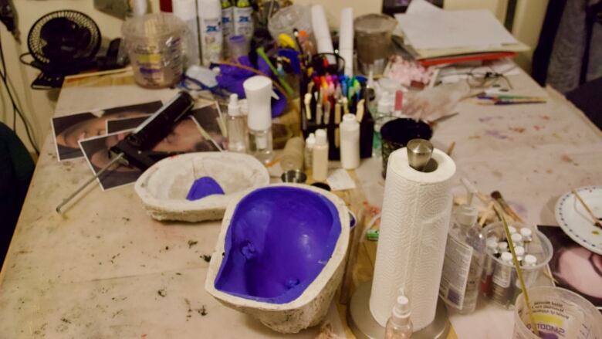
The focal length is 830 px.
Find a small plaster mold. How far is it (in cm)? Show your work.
Location: (281, 255)
Edge pixels: (248, 313), (318, 188)
Size in pixels = sqrt((318 - 248)**2 + (313 - 188)**2) = 143 px
Real size ~ 23.1 cm
Distance from the camera = focal length * real size / size in pixels = 830 * 23.1 / 143 = 134.1 cm
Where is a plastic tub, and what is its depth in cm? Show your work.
Location: (506, 272)
Edge pixels: (492, 299), (534, 229)
Size in pixels = sqrt((534 - 492)**2 + (299 - 229)**2) = 82 px
Real size ~ 12.8 cm
Distance from the camera = focal length * real size / size in pixels = 830 * 12.8 / 82 = 129.6 cm
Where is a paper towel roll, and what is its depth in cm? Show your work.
Location: (411, 237)
Edge pixels: (414, 330), (436, 149)
Size in pixels = sqrt((436 - 414)**2 + (330 - 149)**2) = 182 px
Real size ~ 25.7 cm
Distance from the camera = focal length * real size / size in pixels = 830 * 25.7 / 182 = 117.2 cm
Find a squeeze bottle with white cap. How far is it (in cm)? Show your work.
Location: (464, 259)
Edge pixels: (459, 311), (468, 181)
Size in pixels = sqrt((468 - 459)**2 + (311 - 181)**2) = 130 px
Real size ~ 20.0 cm
Distance from the camera = focal length * real size / size in pixels = 830 * 20.0 / 130 = 127.7 cm
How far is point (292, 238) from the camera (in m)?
1.38
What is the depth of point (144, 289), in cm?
135.0
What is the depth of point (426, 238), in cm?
117.2
